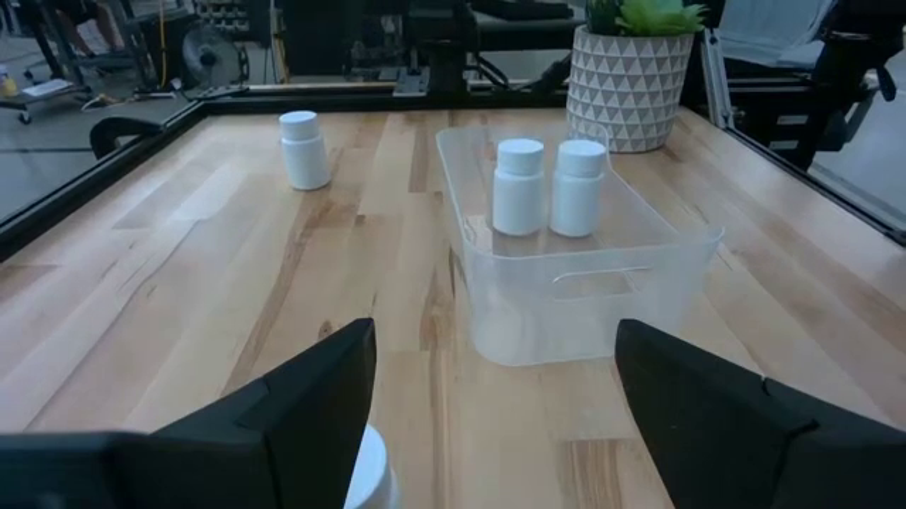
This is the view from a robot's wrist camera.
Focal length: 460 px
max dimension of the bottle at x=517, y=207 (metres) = 0.09
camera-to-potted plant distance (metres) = 0.57
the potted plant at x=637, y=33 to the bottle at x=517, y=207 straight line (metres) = 0.34
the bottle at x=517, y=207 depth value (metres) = 0.40
